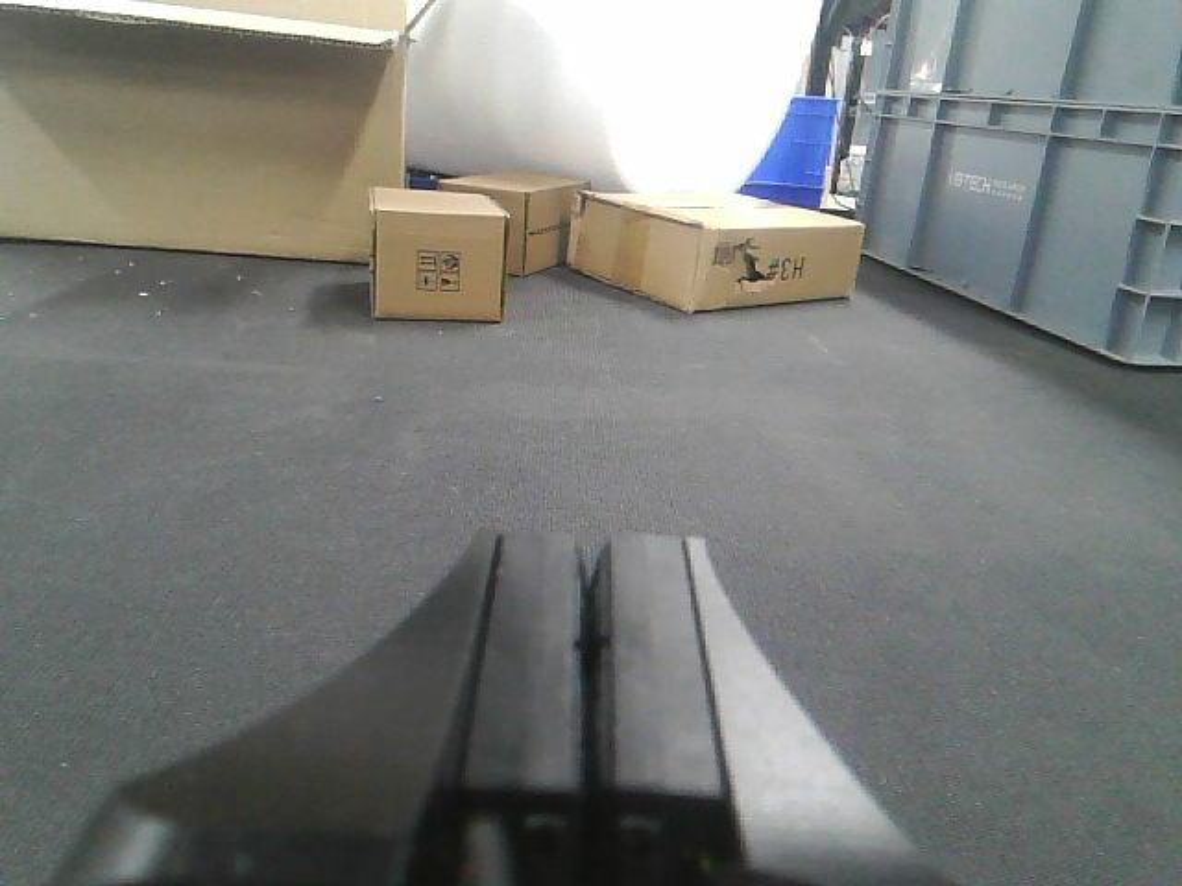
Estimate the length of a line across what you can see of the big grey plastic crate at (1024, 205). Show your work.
Real size ≈ 21.8 cm
Opposite edges: (1019, 316), (1030, 103)
Size in the image = √((1030 − 1019)² + (316 − 103)²) = 213 px
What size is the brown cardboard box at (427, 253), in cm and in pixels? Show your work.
Real size ≈ 10.8 cm
Opposite edges: (374, 253), (503, 255)
Size in the image = √((503 − 374)² + (255 − 253)²) = 129 px
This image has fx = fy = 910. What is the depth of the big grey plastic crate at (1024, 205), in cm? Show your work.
Depth = focal length × real size / size in the image = 910 × 21.8 / 213 = 93.1 cm
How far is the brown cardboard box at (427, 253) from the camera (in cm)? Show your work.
Depth = focal length × real size / size in the image = 910 × 10.8 / 129 = 76.2 cm
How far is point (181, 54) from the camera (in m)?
0.896
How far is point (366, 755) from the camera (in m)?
0.069
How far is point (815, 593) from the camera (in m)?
0.416
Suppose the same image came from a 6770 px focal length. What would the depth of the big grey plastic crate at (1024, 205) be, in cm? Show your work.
Depth = focal length × real size / size in the image = 6770 × 21.8 / 213 = 692.9 cm
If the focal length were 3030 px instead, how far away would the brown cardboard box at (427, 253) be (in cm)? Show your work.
Depth = focal length × real size / size in the image = 3030 × 10.8 / 129 = 253.7 cm
